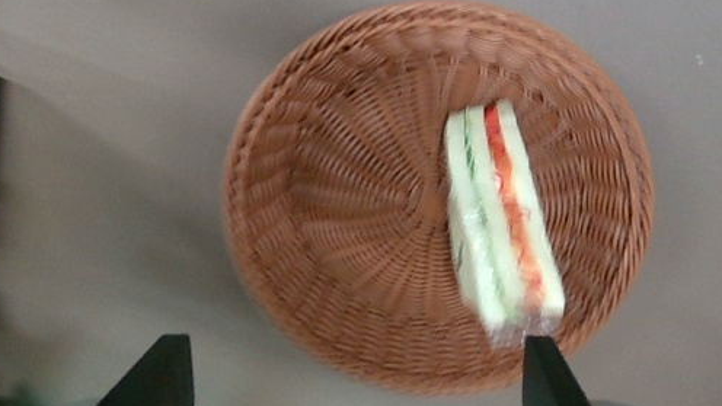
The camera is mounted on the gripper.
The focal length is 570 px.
[request] The distance from the gripper fingertips to the basket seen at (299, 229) is what?
[reply] ~11.5 inches
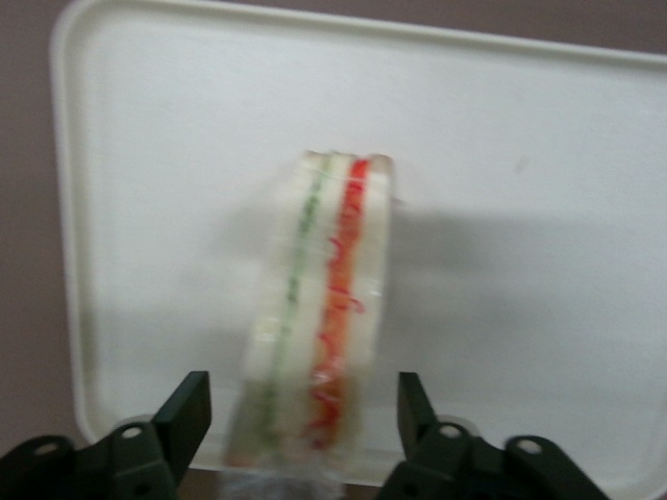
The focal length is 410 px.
[request] The distance from the gripper fingertips to the sandwich is what?
[reply] ~0.9 inches
